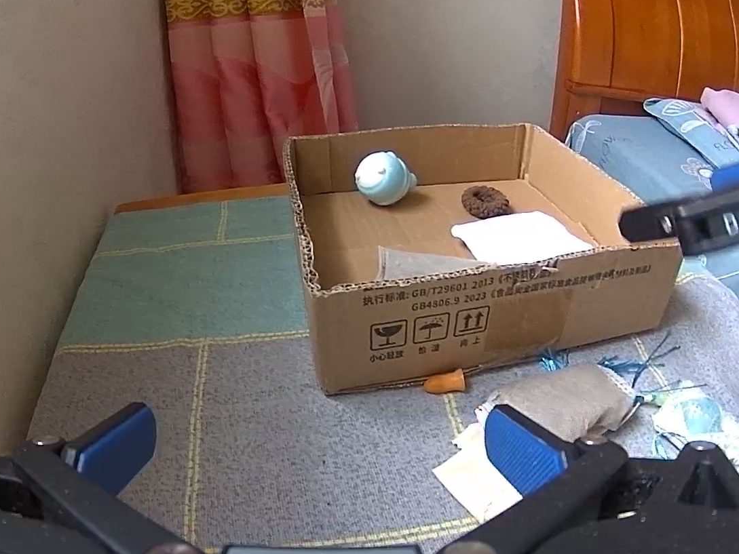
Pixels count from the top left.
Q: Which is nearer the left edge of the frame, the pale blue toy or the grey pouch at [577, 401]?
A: the pale blue toy
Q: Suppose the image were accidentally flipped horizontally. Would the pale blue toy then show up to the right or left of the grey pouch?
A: right
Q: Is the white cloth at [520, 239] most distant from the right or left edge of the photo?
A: left
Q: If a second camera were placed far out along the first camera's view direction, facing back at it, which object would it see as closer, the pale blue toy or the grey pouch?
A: the pale blue toy
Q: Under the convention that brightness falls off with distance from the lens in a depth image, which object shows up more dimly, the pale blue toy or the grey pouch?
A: the pale blue toy
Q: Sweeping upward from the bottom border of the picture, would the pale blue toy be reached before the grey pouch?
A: no
